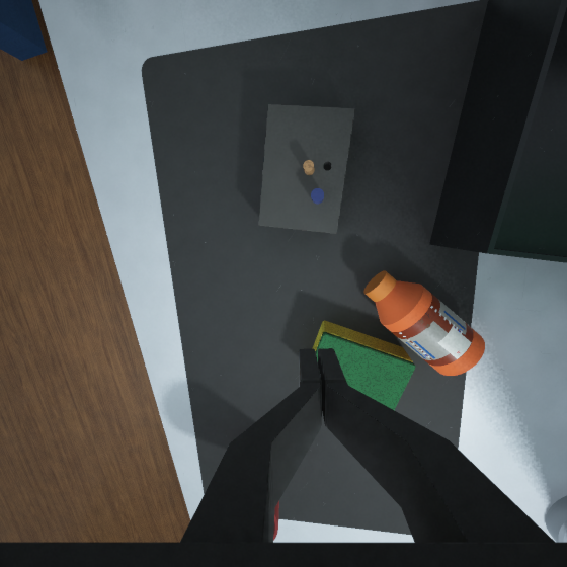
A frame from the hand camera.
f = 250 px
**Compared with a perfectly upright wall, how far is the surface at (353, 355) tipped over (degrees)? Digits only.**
90

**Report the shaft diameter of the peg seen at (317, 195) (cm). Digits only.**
1

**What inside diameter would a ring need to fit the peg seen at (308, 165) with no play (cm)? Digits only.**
1

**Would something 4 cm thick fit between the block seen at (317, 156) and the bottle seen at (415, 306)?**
Yes.

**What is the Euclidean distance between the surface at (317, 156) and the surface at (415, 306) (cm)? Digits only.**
16

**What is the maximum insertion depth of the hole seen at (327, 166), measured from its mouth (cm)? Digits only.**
1

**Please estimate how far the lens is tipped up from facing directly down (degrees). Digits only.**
15

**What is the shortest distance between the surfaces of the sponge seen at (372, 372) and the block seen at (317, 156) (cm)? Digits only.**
10

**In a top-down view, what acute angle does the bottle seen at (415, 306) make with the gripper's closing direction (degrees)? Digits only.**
41

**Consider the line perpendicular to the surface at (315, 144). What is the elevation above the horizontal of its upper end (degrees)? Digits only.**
90

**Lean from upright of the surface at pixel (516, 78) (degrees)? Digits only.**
0

